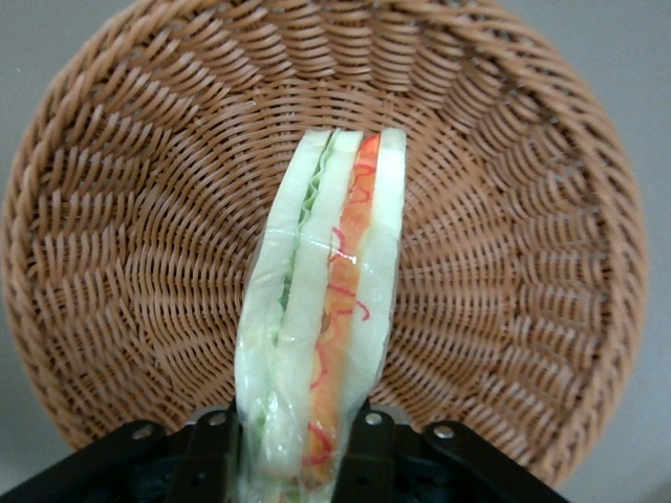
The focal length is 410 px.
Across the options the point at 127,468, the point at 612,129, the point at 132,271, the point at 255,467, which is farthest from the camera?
the point at 132,271

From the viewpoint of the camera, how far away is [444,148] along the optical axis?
0.677ft

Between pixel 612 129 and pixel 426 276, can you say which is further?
pixel 426 276

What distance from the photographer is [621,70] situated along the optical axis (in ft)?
0.680

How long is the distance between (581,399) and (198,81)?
0.234 m

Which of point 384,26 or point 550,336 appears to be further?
point 550,336

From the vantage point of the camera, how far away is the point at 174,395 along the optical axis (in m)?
0.245

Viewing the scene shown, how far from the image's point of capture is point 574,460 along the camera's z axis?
7.38 inches

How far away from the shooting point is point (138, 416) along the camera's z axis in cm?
23.0

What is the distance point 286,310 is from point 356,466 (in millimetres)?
58

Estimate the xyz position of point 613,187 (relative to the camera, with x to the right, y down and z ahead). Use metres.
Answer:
(0.112, -0.029, 0.164)

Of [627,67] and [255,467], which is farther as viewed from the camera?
[627,67]

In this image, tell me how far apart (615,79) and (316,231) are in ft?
0.598

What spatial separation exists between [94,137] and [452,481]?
0.659 feet

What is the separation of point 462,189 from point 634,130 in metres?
0.098

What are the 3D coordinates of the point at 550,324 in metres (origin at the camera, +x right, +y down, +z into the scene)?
(0.106, 0.034, 0.203)

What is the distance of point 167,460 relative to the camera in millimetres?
106

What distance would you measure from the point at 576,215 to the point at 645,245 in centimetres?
2.8

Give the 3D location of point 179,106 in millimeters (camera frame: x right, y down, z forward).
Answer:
(-79, -75, 201)

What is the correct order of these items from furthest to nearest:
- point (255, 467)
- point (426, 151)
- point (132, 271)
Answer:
point (132, 271) → point (426, 151) → point (255, 467)

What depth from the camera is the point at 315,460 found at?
4.75 inches

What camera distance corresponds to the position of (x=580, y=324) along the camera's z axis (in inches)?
7.40

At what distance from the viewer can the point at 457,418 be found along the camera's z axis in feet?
0.765
